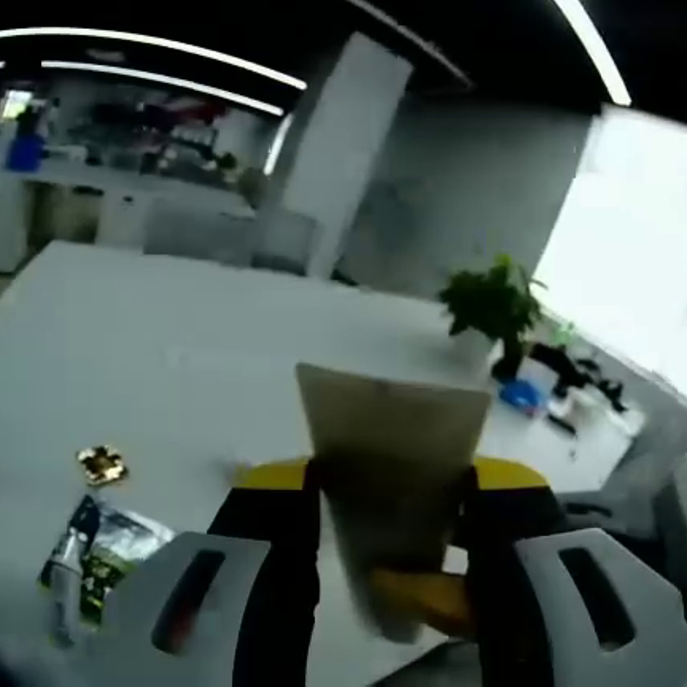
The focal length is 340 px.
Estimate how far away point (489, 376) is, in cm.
104.7
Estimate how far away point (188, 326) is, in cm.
65.5
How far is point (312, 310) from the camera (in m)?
1.01
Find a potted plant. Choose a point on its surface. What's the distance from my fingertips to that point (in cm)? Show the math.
Where the fingertips would meet: at (373, 445), depth ≈ 12.4 cm
Potted plant: at (493, 306), depth ≈ 98.2 cm
Ahead = object depth - fingertip depth = 98.2 - 12.4 = 85.8 cm
Right of the fingertips ≈ 34.7 cm
Down from the fingertips ≈ -7.8 cm
Straight-line distance = √(ahead² + right² + down²) = √(85.8² + 34.7² + (-7.8)²) = 92.9 cm
